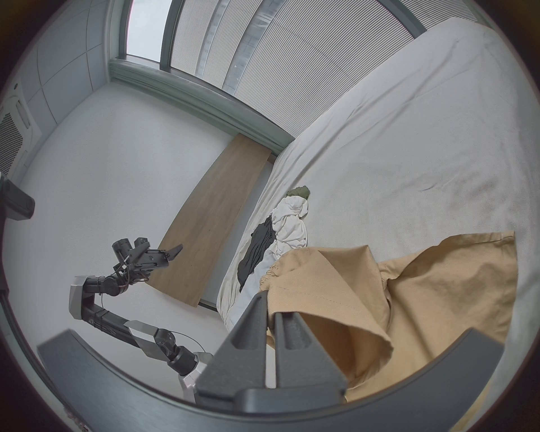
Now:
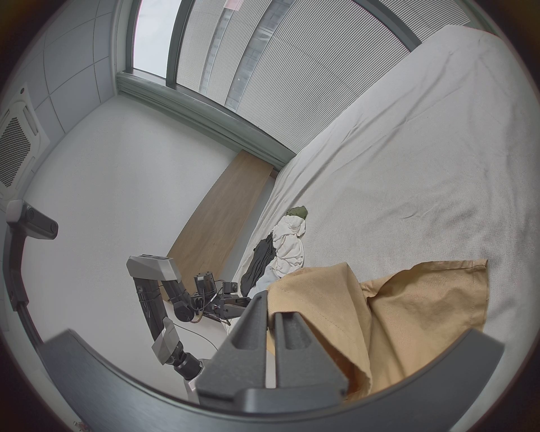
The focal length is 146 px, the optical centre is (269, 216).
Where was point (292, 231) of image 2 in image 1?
[294, 211]
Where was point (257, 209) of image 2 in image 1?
[255, 194]
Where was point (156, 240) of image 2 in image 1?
[149, 227]
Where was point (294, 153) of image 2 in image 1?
[292, 137]
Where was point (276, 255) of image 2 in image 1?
[276, 238]
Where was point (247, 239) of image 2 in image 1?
[244, 225]
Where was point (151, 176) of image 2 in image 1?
[144, 161]
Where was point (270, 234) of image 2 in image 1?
[269, 217]
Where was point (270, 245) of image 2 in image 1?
[269, 228]
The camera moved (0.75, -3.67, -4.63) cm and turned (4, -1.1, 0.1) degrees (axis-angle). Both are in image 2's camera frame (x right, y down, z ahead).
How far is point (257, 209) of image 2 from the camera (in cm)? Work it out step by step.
In image 1: (255, 194)
Lens distortion: small
With the camera's turn undone = (255, 194) rotated by (-4, 1.1, -0.1) degrees = (258, 204)
Shift in y = 204 - 209 = -5 px, too small to triangulate
Depth ≈ 132.9 cm
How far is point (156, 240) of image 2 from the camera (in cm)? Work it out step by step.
In image 1: (149, 227)
Lens distortion: too large to triangulate
Depth ≈ 91.0 cm
